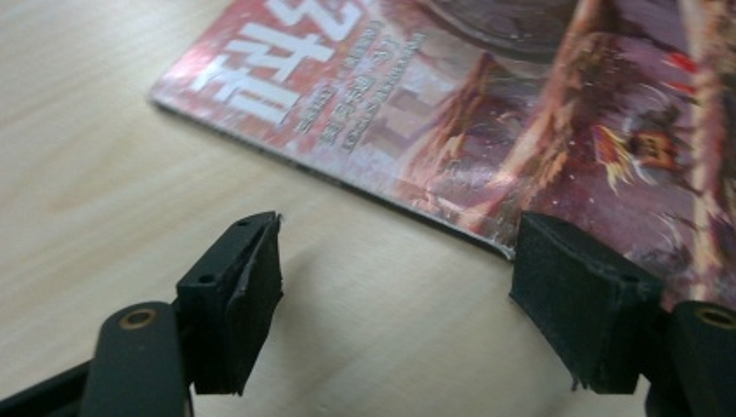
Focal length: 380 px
depth from camera for the surface at (99, 25)
Give it in cm. Reply in plain English.

16.8 cm or so.

For this image, determine the depth of the surface at (625, 247). Give it in cm. Reply in plain English.

I'd estimate 10.4 cm.

How far into the scene is the surface at (696, 86), counting from the camera? Give it in cm. Reply in plain English.

I'd say 12.4 cm.

I'm wondering how far the surface at (696, 86) is from the surface at (99, 25). Give it in cm. Reply in plain English.

Just about 23.8 cm.

